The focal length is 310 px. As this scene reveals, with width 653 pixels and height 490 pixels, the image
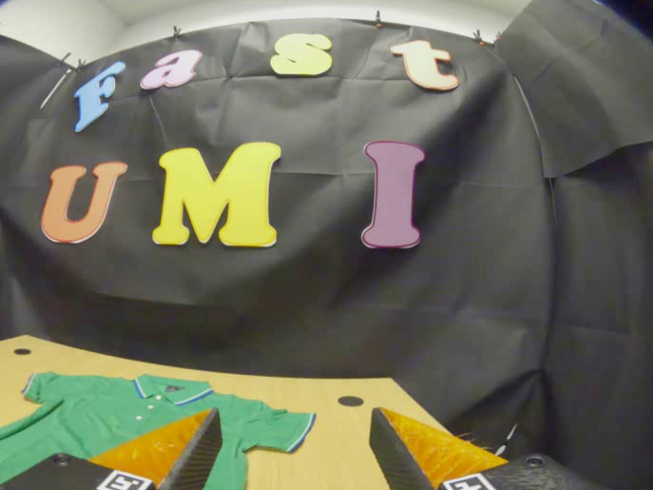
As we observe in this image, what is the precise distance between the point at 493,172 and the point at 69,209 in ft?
4.097

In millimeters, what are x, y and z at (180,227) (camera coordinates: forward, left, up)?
(721, 375, 59)

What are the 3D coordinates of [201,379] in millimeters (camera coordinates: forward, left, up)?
(591, 284, -345)

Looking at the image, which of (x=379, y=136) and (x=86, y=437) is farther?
(x=379, y=136)

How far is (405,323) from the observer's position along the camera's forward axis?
27.55 inches

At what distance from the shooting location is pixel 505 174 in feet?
2.350

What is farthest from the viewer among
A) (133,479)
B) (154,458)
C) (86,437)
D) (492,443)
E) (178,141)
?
(178,141)

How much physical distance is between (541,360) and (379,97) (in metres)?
0.902

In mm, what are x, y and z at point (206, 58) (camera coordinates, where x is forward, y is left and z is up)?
(830, 395, 775)

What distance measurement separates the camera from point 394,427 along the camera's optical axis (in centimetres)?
11.1

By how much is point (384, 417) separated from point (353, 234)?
0.604 m

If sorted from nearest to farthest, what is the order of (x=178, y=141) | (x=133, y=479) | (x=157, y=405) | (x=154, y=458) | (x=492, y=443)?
(x=133, y=479), (x=154, y=458), (x=157, y=405), (x=492, y=443), (x=178, y=141)

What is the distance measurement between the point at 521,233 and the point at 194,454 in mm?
832

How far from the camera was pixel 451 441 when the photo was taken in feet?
0.299

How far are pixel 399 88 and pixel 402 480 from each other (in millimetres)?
980

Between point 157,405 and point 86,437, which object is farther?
point 157,405

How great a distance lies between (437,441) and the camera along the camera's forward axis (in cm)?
9.3

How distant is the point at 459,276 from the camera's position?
2.283 ft

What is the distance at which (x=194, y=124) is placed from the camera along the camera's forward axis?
2.534 feet

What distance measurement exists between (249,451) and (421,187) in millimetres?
717

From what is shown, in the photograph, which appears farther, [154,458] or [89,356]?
[89,356]

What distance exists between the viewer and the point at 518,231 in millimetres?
683

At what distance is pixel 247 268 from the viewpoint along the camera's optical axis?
705 millimetres
